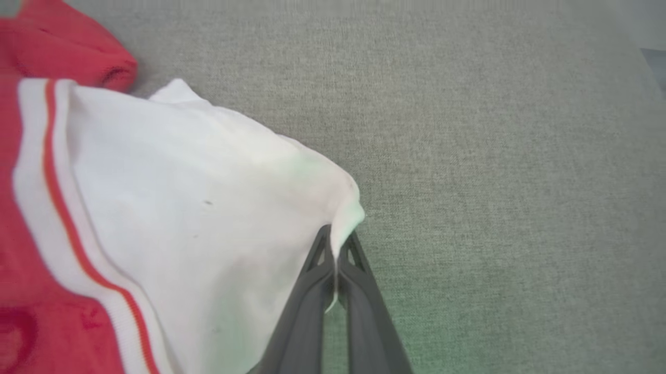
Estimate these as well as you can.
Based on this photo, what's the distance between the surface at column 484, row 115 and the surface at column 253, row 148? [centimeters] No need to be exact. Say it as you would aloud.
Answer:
Thirteen centimetres.
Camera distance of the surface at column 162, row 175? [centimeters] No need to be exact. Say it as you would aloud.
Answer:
Eleven centimetres.
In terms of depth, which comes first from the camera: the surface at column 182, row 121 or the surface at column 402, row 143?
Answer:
The surface at column 182, row 121.
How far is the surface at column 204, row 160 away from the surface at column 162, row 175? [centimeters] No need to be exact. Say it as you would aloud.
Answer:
Two centimetres.
